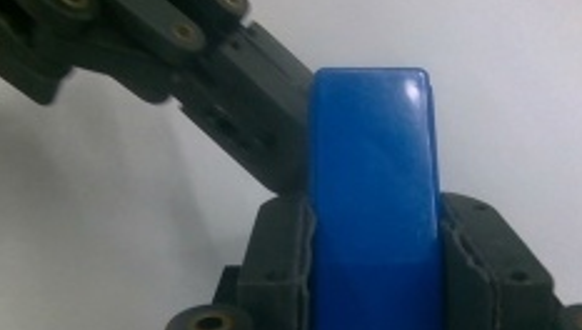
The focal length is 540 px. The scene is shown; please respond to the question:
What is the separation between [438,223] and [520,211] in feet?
0.403

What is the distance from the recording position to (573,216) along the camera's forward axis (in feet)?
0.635

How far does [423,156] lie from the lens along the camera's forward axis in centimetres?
9.0

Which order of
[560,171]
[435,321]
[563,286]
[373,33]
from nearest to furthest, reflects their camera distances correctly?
1. [435,321]
2. [563,286]
3. [560,171]
4. [373,33]

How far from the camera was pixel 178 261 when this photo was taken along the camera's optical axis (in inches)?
6.82

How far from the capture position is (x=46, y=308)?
160 mm

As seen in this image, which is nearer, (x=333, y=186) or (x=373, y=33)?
(x=333, y=186)

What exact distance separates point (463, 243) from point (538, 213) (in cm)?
13.1

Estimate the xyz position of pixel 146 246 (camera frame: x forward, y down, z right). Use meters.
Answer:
(0.176, 0.026, -0.046)

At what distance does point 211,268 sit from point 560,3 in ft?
0.784

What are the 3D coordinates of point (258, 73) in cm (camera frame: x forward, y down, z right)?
(12.1, -2.0, -0.7)

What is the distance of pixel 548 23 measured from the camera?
276 millimetres

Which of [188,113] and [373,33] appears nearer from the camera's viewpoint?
[188,113]

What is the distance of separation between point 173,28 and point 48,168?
10.3 centimetres

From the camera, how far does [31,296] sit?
163 mm

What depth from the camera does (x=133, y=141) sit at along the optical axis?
0.676 feet

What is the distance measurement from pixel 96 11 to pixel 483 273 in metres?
0.085

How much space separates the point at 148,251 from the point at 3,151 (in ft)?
0.228

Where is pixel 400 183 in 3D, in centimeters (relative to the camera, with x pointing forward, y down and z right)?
(8.9, 0.3, 1.8)

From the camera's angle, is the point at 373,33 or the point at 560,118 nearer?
the point at 560,118

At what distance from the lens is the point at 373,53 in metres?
0.250

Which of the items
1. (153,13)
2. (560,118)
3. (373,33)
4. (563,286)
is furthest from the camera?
(373,33)

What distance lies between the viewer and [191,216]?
18.5cm
